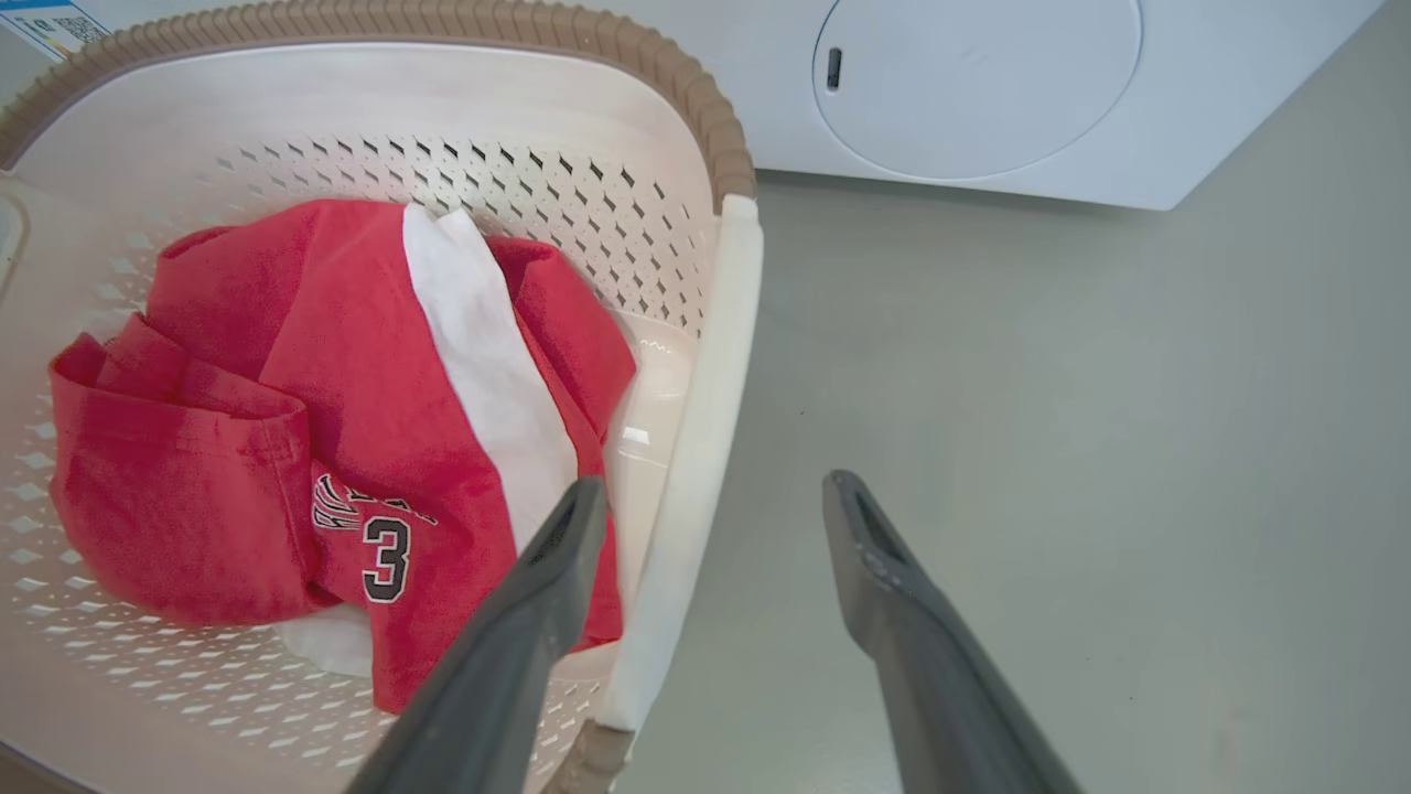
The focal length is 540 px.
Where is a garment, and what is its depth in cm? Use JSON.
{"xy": [287, 415], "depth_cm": 18.8}
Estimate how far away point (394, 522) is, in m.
0.19
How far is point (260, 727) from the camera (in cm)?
19.1
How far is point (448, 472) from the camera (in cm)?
19.7
